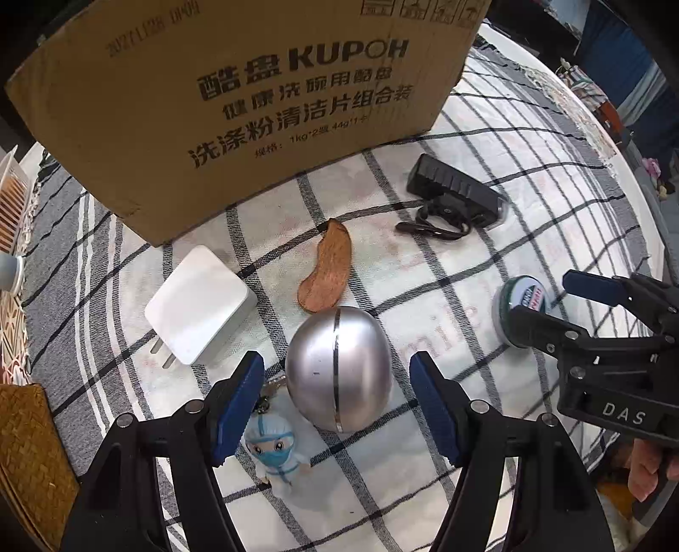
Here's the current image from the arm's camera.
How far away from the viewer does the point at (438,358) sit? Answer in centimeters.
Looks like 14.4 centimeters.
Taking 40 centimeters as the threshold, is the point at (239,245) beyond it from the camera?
No
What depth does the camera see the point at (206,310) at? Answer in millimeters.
Depth: 119 millimeters.
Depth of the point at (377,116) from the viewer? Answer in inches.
5.4 inches from the camera.
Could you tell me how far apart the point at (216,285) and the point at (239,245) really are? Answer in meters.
Around 0.038 meters.
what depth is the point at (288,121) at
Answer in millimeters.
Roughly 111 millimeters.
